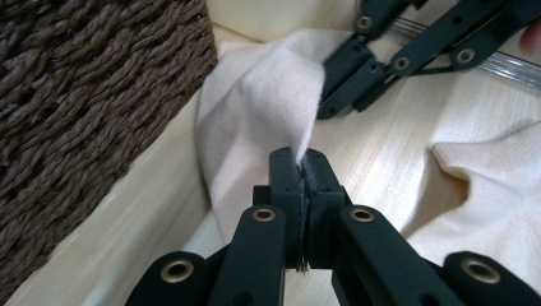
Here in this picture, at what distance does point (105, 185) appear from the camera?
0.431 ft

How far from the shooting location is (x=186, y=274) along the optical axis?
54 millimetres

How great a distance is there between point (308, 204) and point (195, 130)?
0.095 metres

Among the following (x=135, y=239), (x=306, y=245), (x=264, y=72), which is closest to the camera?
(x=306, y=245)

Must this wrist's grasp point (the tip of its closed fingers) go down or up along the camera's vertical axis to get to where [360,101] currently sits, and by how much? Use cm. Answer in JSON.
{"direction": "up", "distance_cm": 3.4}

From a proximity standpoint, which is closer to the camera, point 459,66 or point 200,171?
point 459,66

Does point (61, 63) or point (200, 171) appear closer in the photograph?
point (61, 63)

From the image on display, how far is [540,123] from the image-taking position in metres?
0.158

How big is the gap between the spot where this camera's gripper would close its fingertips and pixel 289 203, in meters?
0.037

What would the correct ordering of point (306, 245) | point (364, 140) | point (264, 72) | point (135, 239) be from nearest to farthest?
point (306, 245) → point (264, 72) → point (135, 239) → point (364, 140)

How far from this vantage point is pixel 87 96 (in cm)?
10.4

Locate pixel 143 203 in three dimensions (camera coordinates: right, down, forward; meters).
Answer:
(-0.064, 0.025, 0.139)

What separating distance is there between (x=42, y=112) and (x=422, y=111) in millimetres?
181

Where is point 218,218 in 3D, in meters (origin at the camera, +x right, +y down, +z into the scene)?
(-0.024, 0.030, 0.127)

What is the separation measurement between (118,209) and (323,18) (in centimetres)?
17.0

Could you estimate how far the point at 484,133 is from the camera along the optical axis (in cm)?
15.7

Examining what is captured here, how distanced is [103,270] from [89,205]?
31 millimetres

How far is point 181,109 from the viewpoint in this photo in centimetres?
15.9

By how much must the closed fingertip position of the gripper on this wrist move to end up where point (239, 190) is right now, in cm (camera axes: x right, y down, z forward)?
(-2.3, 0.8, 0.4)

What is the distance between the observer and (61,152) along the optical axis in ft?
0.349

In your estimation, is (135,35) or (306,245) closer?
(306,245)

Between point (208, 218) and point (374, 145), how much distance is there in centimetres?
9.7

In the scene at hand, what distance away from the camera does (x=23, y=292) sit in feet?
0.401

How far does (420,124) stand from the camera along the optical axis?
0.159 meters

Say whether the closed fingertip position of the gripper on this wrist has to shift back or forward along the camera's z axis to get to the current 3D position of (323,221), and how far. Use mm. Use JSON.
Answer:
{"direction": "back", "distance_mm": 37}

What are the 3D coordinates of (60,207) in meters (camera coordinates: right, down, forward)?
(-0.088, 0.022, 0.115)
